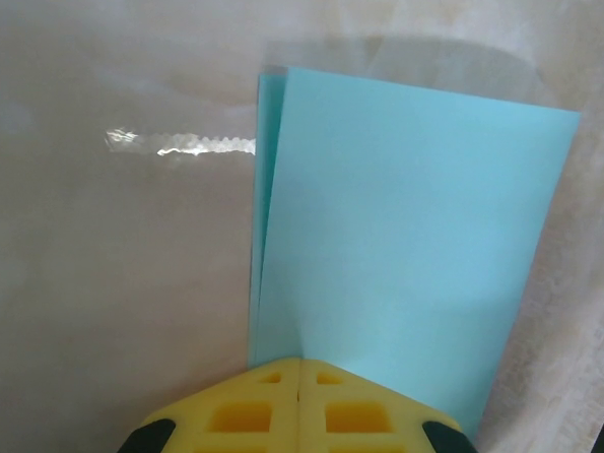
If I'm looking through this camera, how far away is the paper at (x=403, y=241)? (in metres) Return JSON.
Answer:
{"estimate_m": 0.092}
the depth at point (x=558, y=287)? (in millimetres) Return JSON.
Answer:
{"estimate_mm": 164}
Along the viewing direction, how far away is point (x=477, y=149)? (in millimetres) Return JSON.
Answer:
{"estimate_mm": 97}
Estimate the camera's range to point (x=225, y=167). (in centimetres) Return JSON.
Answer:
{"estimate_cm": 6.5}
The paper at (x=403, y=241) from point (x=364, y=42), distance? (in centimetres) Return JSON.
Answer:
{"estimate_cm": 4.3}
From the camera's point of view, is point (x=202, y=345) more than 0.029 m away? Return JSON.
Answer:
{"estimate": true}
